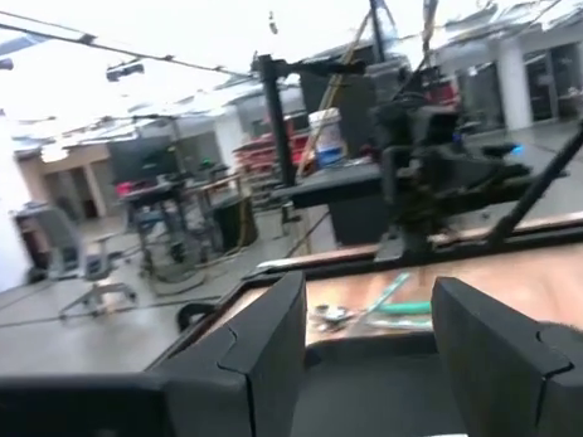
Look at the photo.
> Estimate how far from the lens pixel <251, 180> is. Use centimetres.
It's roughly 492.9 centimetres from the lens.
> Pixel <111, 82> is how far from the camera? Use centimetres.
It's about 482.8 centimetres away.
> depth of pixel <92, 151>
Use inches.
Pixel <92, 151> sits about 195.2 inches away.
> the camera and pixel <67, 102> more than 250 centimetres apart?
yes
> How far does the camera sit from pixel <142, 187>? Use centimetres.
The camera is 443.4 centimetres from pixel <142, 187>.
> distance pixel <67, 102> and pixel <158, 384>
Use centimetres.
Looks like 558.4 centimetres.
